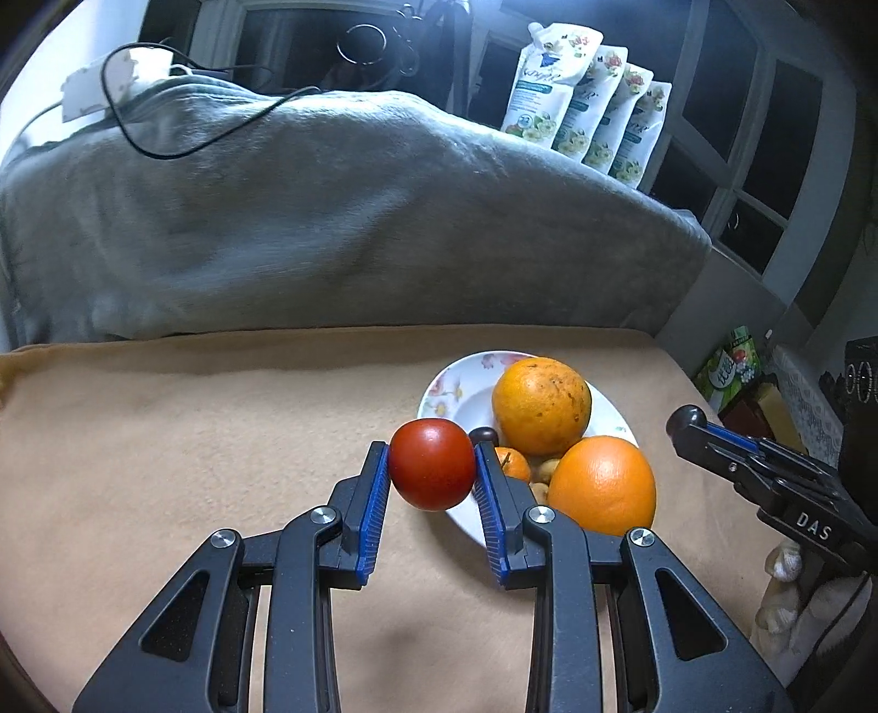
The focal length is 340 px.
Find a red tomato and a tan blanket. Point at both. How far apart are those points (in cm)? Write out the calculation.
Red tomato: at (431, 459), depth ~ 10.2 cm
Tan blanket: at (236, 426), depth ~ 19.6 cm
Difference across the image ~ 13.2 cm
Depth difference = 19.6 - 10.2 = 9.4 cm
Straight-line distance = sqrt(difference across the image**2 + depth difference**2) = sqrt(13.2**2 + 9.4**2) = 16.2 cm
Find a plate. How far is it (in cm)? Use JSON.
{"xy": [459, 394], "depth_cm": 24.1}
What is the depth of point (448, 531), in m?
0.184
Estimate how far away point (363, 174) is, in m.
0.189
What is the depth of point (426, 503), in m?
0.104
